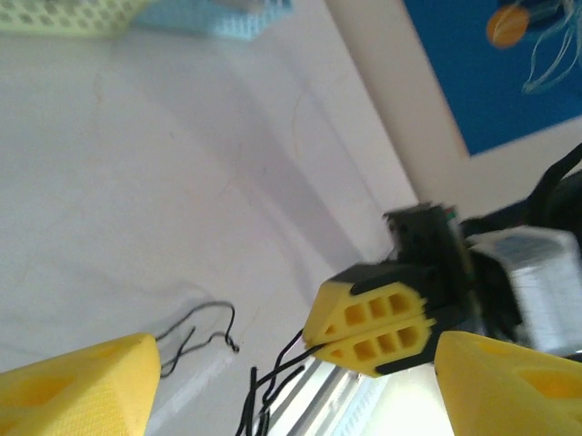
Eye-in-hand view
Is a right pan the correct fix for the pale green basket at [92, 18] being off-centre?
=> no
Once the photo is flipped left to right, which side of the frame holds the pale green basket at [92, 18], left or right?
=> right
